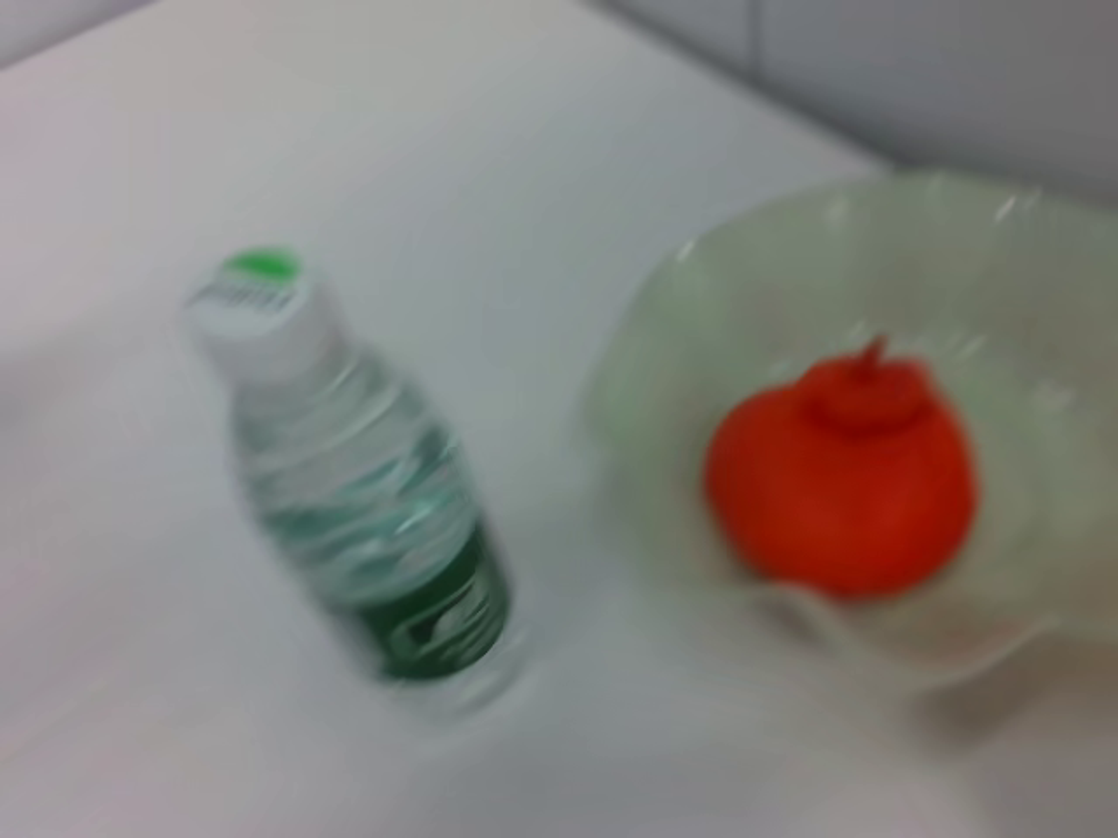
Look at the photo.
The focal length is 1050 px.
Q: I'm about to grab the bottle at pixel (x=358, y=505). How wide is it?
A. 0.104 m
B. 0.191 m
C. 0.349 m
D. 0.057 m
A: D
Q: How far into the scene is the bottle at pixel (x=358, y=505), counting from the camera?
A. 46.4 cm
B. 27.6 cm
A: B
